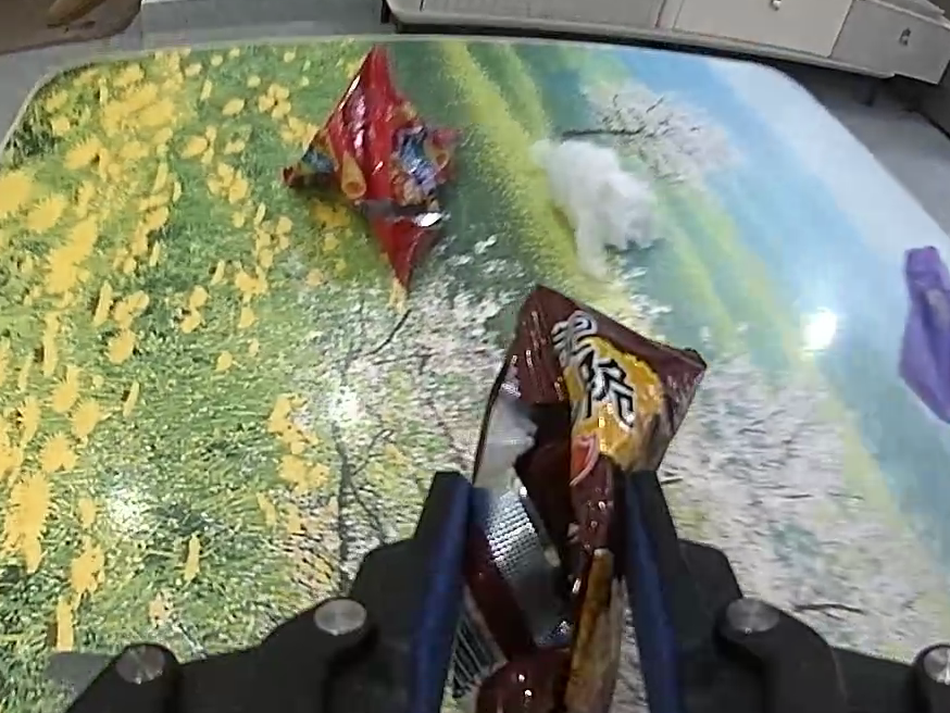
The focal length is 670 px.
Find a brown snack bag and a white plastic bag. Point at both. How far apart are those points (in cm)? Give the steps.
Brown snack bag: pixel (579, 530), depth ≈ 10.8 cm
White plastic bag: pixel (612, 199), depth ≈ 29.2 cm
Gap across the image ≈ 9.1 cm
Depth gap = 29.2 - 10.8 = 18.4 cm
Distance = √(gap across the image² + depth gap²) = √(9.1² + 18.4²) = 20.5 cm
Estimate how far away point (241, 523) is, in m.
0.179
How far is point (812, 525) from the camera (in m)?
0.220
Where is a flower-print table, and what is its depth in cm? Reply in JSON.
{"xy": [47, 367], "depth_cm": 19.6}
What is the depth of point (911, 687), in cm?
6.5
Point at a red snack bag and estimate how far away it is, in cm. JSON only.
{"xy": [378, 166], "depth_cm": 25.2}
